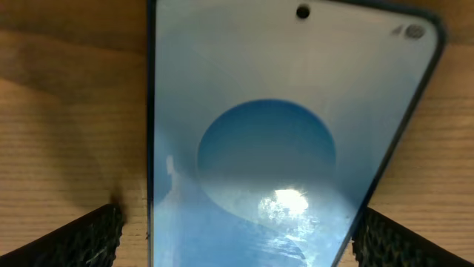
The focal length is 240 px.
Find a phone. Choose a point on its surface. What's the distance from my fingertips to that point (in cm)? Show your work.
Where the fingertips would meet: pixel (236, 219), depth ≈ 9.5 cm
Phone: pixel (289, 78), depth ≈ 6.6 cm
Forward = object depth - fingertip depth = 6.6 - 9.5 = -2.9 cm
Right of the fingertips ≈ 1.5 cm
Down from the fingertips ≈ -4.9 cm
Total distance = √(forward² + right² + down²) = √((-2.9)² + 1.5² + (-4.9)²) = 5.9 cm
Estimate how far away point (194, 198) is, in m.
0.08
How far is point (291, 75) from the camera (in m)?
0.07
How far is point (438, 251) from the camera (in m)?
0.06
